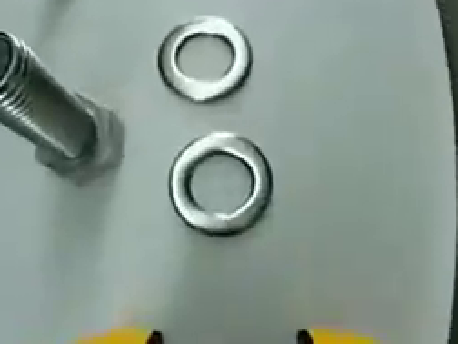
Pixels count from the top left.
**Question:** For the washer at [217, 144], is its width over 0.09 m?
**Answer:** No

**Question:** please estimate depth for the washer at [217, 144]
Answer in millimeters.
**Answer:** 140 mm

